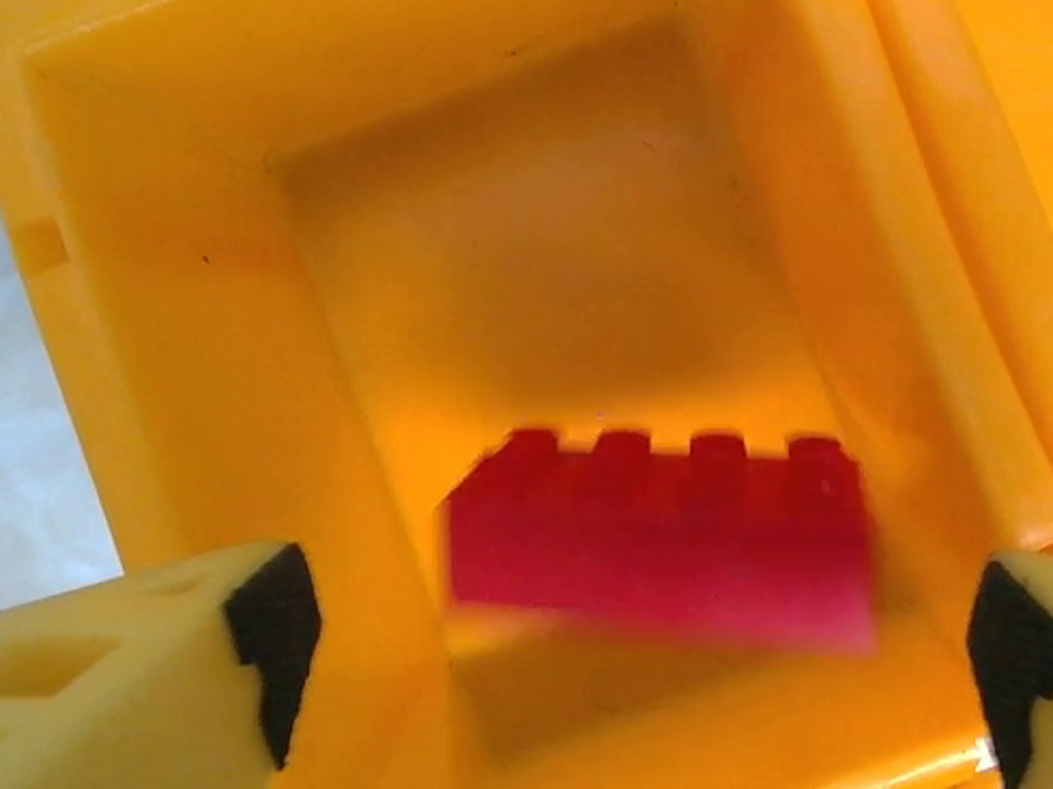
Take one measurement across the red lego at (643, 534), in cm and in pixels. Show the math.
True size ≈ 6.5 cm
Edges: (447, 526), (874, 544)
Size in pixels = √((874 - 447)² + (544 - 526)²) = 427 px
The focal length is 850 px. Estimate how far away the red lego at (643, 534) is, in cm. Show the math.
Depth = focal length · true size / size in pixels = 850 · 6.5 / 427 = 12.9 cm
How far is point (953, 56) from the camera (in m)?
0.114
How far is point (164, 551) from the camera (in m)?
0.112
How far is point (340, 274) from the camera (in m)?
0.188
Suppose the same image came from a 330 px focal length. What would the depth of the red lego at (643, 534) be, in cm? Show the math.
Depth = focal length · true size / size in pixels = 330 · 6.5 / 427 = 5.0 cm
